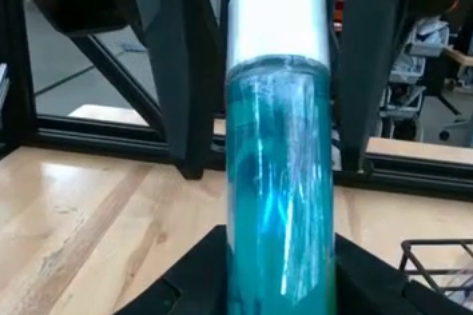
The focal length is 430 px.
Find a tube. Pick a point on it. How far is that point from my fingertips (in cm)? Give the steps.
Where the fingertips would meet: pixel (268, 240), depth ≈ 10.9 cm
Tube: pixel (282, 311), depth ≈ 7.1 cm
Forward = object depth − fingertip depth = 7.1 − 10.9 = -3.8 cm
Right of the fingertips ≈ -0.1 cm
Down from the fingertips ≈ 0.5 cm
Total distance = √(forward² + right² + down²) = √((-3.8)² + (-0.1)² + 0.5²) = 3.8 cm
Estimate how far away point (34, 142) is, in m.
0.57
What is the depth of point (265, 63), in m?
0.08
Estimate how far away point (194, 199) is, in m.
0.47
